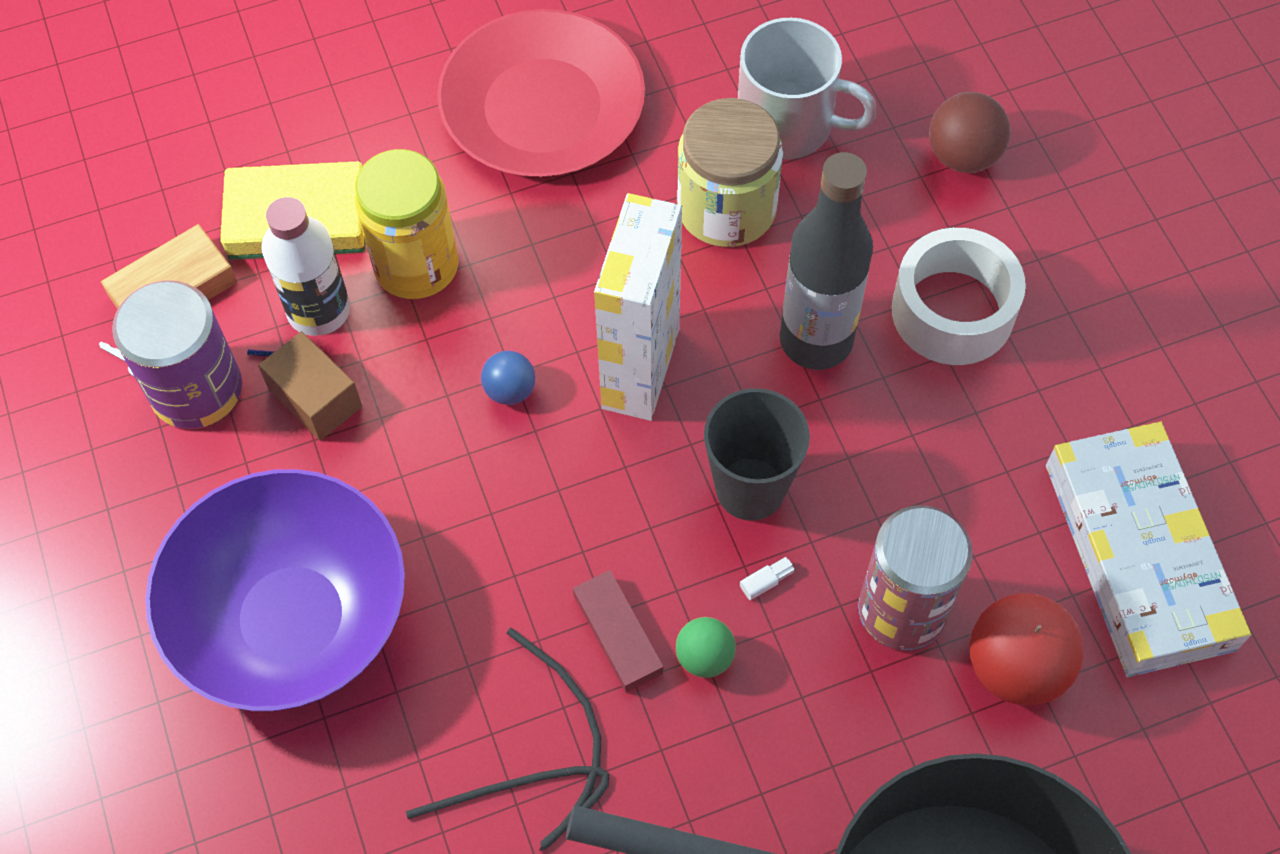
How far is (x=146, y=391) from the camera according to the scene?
130.4 centimetres

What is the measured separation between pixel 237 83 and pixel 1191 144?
82.8cm

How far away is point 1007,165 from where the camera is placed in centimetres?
145.5

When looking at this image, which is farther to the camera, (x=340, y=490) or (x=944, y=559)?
(x=340, y=490)

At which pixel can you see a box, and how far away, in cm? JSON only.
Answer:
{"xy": [1146, 549], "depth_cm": 125.5}

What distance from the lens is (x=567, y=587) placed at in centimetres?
128.6

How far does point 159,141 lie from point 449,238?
30.2 cm

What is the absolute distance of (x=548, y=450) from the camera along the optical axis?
133.8cm

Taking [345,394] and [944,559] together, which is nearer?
[944,559]

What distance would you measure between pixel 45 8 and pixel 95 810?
74.2 cm

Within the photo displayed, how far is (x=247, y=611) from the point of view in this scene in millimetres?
1276

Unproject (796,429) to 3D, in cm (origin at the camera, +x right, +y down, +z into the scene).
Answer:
(11.5, 0.2, 125.9)

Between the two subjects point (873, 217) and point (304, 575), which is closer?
point (304, 575)

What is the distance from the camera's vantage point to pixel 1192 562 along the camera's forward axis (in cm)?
125.0

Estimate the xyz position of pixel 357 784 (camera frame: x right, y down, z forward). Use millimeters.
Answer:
(-201, 255, 1220)

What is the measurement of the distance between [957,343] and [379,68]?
1.855ft

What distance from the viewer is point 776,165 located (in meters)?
1.355

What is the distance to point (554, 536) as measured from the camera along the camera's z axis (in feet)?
4.282

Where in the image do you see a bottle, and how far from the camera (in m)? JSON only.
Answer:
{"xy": [304, 268], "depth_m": 1.300}
